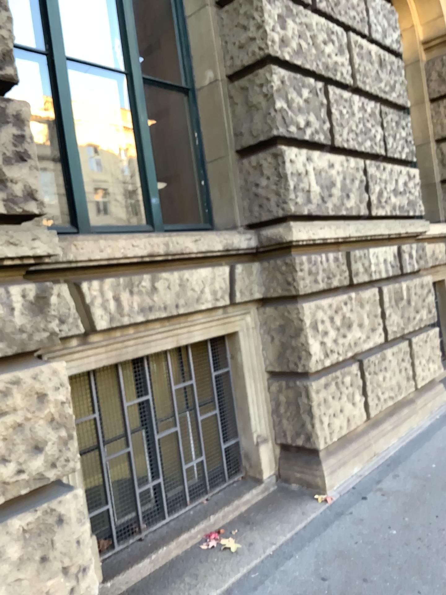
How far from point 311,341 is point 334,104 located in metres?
1.79

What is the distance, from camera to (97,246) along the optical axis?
7.69 feet

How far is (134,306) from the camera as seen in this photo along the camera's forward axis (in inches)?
103

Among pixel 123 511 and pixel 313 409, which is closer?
pixel 123 511

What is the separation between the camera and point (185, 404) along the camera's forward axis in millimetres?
3096

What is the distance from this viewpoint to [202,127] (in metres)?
3.50

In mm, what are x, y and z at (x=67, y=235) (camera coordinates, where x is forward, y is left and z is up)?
(2201, 683, 248)

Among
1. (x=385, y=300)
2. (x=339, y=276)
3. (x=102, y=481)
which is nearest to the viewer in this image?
(x=102, y=481)

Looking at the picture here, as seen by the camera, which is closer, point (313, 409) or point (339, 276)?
point (313, 409)

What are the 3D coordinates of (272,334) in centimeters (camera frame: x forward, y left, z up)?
(339, -34, -30)

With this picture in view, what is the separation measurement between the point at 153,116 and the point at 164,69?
1.33ft

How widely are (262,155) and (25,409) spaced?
7.16 ft

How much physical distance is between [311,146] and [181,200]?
155 cm

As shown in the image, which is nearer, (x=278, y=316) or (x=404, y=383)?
(x=278, y=316)

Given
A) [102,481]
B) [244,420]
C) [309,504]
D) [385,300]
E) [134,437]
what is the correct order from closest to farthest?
[102,481] < [134,437] < [309,504] < [244,420] < [385,300]

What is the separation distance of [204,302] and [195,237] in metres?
0.40

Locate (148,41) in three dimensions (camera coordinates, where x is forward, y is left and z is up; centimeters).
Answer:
(431, 63, 215)

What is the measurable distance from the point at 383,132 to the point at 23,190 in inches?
135

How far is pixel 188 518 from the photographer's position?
9.59ft

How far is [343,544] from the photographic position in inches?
104

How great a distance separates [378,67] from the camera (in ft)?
14.6

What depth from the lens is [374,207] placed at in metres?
3.99

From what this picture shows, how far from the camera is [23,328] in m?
1.84
